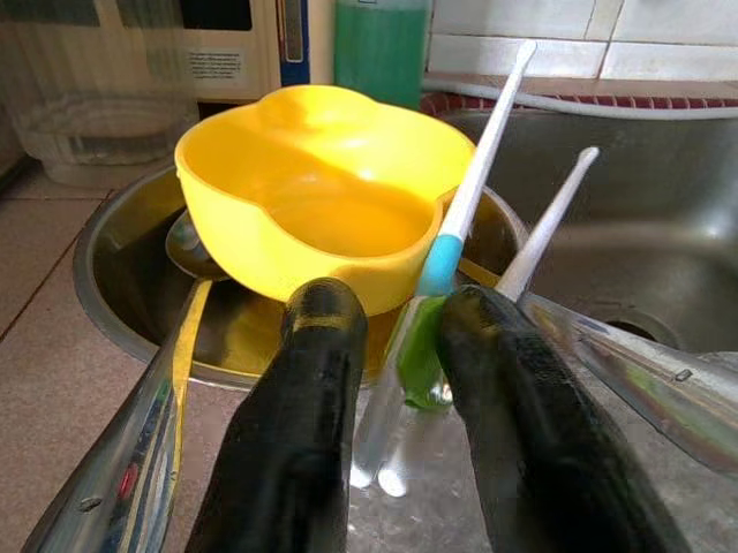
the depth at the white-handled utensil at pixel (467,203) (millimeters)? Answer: 132 mm
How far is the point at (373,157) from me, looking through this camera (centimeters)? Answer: 21.6 cm
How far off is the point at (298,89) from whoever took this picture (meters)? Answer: 0.215 m
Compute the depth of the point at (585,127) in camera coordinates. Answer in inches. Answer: 17.1 in
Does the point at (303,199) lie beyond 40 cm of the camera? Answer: no
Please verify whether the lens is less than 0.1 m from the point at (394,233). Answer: no
